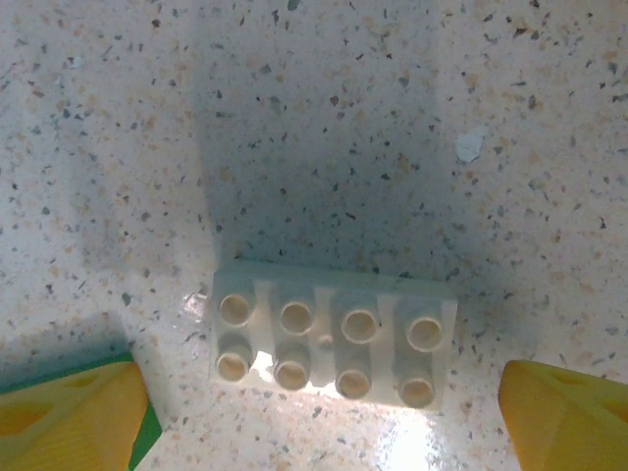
how far is the spot at pixel <121, 71> from the white lego near <334, 339> in real life
(Unit: meters) A rough figure will do.
Answer:
approx. 0.10 meters
distance camera the spot at pixel <197, 131>
(Unit: meters) A rough figure will do.
Answer:
approx. 0.12 meters
How far is the spot at pixel <612, 124> from me, looking through this camera? (Unit: meters) A rough figure will do.
Answer:
approx. 0.10 meters
From the viewpoint of this shot, is the white lego near <334, 339> under 0.2 meters away?
Answer:
yes
Give me the direct distance from the spot at pixel <473, 191> to the spot at pixel <197, 131>. (Unit: meters) A rough figure will do.
Answer:
approx. 0.08 meters
depth of the spot at pixel <473, 191>
(Unit: meters) A rough figure will do.
Answer:
approx. 0.11 meters
I want to know how far the spot at pixel <121, 71> is from the camera. (Unit: meters) A rough figure will do.
Answer:
approx. 0.12 meters
Depth to the spot at pixel <272, 371>, please. (Unit: meters) A rough figure will do.
Answer:
approx. 0.10 meters
